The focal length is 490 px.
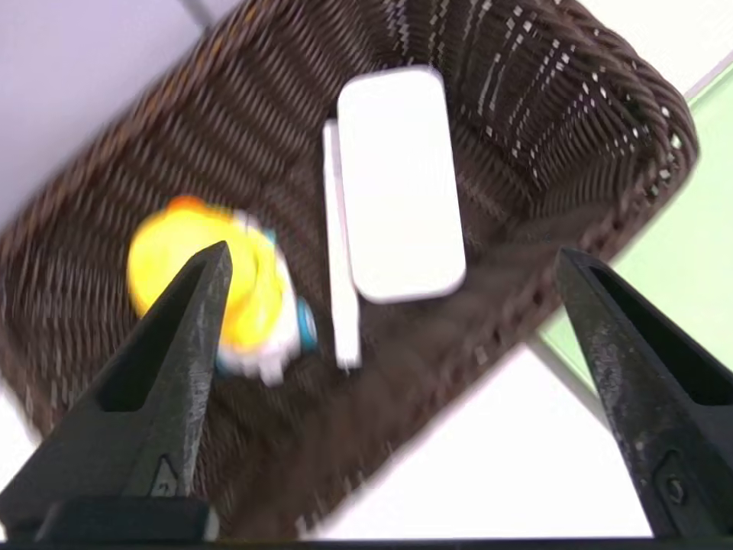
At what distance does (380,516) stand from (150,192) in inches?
8.79

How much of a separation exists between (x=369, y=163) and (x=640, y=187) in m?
0.134

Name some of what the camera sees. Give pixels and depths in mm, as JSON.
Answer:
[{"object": "flat white box", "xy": [402, 184], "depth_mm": 269}, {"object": "yellow duck toy", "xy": [253, 287], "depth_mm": 218}, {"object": "thin white stick", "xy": [339, 253], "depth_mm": 289}]

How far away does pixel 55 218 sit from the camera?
234 mm

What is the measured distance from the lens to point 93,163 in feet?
0.748

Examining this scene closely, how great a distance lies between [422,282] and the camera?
0.262 meters

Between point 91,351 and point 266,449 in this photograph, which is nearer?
point 91,351

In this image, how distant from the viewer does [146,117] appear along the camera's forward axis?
22.9cm

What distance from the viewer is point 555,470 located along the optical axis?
27.4 cm

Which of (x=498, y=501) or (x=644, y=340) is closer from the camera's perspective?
(x=644, y=340)

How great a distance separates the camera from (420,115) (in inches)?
10.82

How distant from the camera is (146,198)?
262 millimetres

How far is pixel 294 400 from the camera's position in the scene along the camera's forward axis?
29.4 cm

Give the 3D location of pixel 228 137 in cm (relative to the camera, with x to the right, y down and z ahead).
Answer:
(-7.6, -7.6, 27.0)

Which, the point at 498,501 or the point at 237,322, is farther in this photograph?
the point at 498,501

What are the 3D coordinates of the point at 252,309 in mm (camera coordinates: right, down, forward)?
(-56, 17, 240)

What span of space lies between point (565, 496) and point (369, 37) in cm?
28.3

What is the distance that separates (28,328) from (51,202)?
0.064 meters
